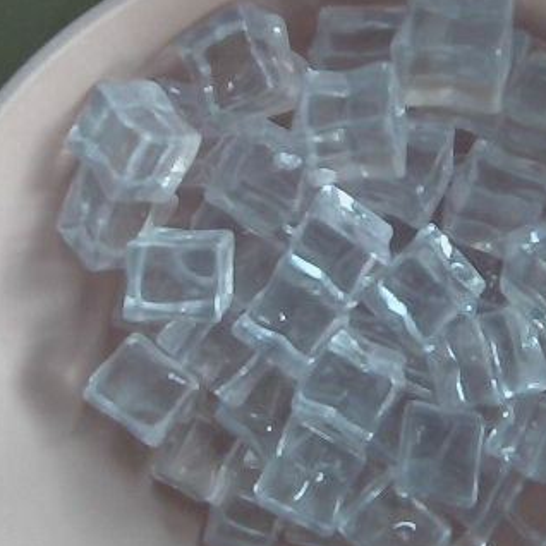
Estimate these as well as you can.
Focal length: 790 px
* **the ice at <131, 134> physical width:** 2.9 cm
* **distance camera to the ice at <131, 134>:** 19.3 cm
